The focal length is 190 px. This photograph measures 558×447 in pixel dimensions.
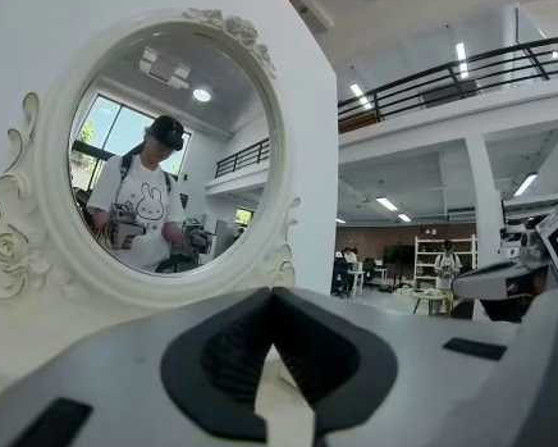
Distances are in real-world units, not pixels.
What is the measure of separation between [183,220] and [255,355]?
12.80 inches

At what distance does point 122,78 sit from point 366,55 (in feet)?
16.297

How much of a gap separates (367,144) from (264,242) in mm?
2764

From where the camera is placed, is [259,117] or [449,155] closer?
[259,117]

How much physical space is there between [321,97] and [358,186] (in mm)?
3901

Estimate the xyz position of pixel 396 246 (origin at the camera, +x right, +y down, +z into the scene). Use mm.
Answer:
(4070, 910, 6277)

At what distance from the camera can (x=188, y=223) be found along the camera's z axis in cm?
36.8

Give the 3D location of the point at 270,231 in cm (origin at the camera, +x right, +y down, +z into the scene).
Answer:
(-1.9, 1.8, 45.0)

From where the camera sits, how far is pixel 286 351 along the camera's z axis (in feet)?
0.336

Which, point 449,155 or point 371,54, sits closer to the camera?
point 449,155

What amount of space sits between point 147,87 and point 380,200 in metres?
5.114

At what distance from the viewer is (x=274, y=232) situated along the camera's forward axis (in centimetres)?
46.0

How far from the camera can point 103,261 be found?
22.6 centimetres

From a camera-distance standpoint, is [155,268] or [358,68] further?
[358,68]

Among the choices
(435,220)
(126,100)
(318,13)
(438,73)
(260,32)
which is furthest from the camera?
(435,220)

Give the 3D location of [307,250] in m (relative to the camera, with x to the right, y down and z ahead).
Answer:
(0.092, 0.087, 0.621)

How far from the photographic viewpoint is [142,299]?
265mm

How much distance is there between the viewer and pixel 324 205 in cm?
71.4

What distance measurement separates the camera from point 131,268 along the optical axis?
0.274 m

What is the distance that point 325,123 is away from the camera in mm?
760

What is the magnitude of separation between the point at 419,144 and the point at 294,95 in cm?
227.6

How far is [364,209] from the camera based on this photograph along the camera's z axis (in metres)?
5.446

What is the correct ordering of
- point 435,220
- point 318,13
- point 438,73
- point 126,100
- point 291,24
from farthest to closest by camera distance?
1. point 435,220
2. point 318,13
3. point 438,73
4. point 291,24
5. point 126,100
